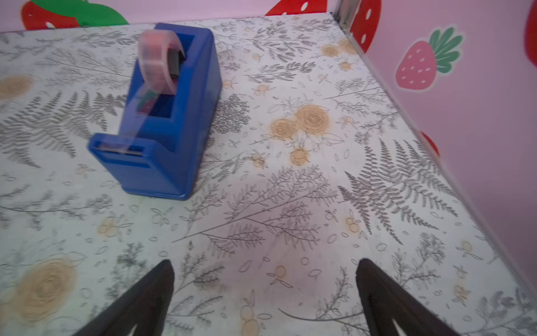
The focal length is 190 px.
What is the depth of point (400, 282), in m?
0.164
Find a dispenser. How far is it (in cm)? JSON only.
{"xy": [171, 116], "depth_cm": 15.7}
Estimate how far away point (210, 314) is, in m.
0.144
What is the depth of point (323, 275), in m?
0.162
